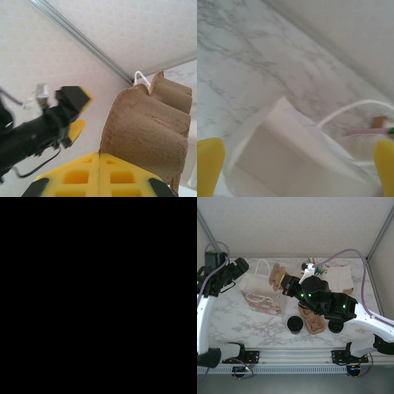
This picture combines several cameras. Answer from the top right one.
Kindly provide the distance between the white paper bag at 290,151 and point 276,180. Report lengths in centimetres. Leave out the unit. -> 8.5
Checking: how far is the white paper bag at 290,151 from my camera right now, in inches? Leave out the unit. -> 18.2
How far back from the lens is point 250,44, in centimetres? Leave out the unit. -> 47.7
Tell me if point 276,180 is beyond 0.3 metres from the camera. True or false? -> true
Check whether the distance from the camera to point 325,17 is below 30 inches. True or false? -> true
